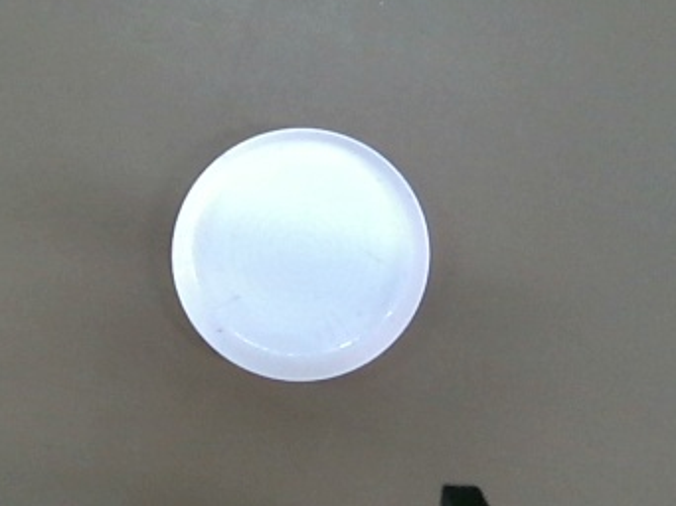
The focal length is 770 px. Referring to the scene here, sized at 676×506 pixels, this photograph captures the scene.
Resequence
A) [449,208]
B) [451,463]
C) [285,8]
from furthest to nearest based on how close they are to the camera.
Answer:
[451,463] → [449,208] → [285,8]

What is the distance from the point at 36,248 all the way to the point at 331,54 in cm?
25.9

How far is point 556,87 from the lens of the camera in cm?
55.8

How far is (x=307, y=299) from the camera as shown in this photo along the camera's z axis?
568 millimetres

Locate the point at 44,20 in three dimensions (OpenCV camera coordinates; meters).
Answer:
(-0.208, -0.165, 0.521)

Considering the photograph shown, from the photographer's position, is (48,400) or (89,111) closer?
(89,111)

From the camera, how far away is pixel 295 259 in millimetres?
561

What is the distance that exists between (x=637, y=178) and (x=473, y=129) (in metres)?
0.13

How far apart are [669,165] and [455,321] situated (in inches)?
7.55

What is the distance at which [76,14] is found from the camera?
0.52 m

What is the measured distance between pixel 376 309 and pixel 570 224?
6.12 inches

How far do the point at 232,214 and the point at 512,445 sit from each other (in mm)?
281

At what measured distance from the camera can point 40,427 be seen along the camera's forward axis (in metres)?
0.58

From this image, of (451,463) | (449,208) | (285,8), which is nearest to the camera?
(285,8)

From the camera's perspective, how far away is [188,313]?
553mm

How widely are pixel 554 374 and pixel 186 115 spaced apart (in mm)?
337

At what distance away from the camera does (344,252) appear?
56.3 centimetres

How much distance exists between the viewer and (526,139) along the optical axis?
1.848 feet

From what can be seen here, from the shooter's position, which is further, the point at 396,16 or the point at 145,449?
the point at 145,449

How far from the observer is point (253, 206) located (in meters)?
0.55

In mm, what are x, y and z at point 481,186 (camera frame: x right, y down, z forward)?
(103, -49, 567)

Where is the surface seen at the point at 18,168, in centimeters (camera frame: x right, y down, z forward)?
(-23.3, -6.1, 53.9)

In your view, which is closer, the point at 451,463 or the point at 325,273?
the point at 325,273
